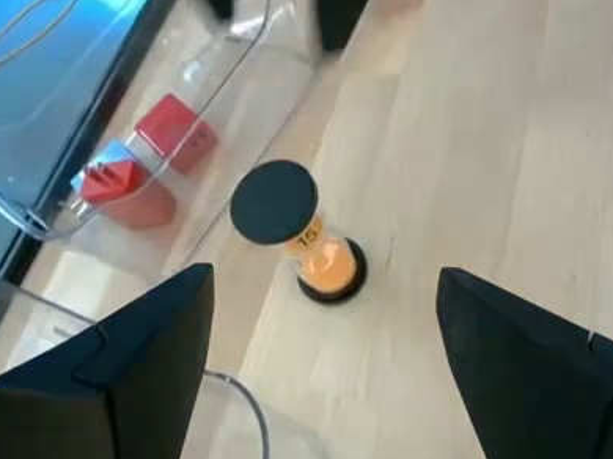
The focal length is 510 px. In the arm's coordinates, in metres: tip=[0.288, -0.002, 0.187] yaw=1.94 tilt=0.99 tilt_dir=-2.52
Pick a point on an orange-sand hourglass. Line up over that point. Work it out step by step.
Orange-sand hourglass: pixel (310, 249)
Going straight down, the gripper lands at: (436, 436)
Gap right in the image ≈ -0.042 m
Gap up in the image ≈ 0.083 m
Image right, in the arm's axes = (cos(yaw), sin(yaw)) = (cos(1.94), sin(1.94)) = (-0.361, 0.933)
Image up, in the arm's axes = (-sin(yaw), cos(yaw)) = (-0.933, -0.361)
Move = gap right * image right + gap up * image up = -0.042 * (-0.361, 0.933) + 0.083 * (-0.933, -0.361) = (-0.062, -0.069) m
Target = tip + move = (0.288, -0.002) + (-0.062, -0.069) = (0.226, -0.071) m
Length of the move = sqrt((-0.062)^2 + (-0.069)^2) = 0.093 m
Already lined up (within 0.02 m)? 0.093 >= 0.02, so no
